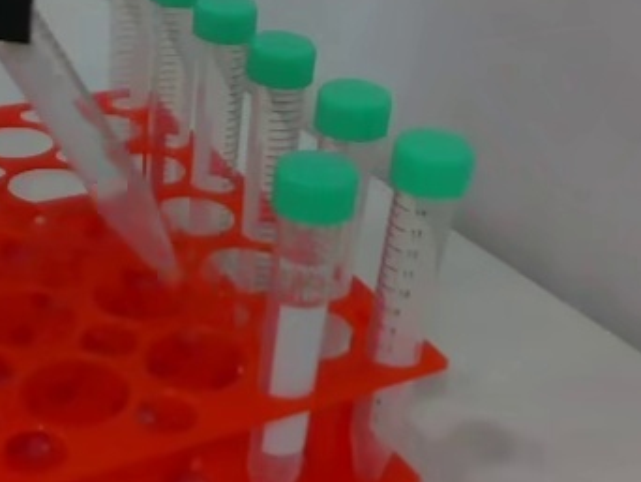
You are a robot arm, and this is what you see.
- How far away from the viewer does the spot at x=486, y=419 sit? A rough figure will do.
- About 0.41 m
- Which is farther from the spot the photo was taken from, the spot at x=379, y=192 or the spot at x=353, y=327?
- The spot at x=379, y=192
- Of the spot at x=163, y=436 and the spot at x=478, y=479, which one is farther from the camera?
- The spot at x=478, y=479
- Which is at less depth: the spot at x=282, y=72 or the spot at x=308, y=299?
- The spot at x=308, y=299
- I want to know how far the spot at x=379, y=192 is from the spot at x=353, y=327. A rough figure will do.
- About 0.21 m
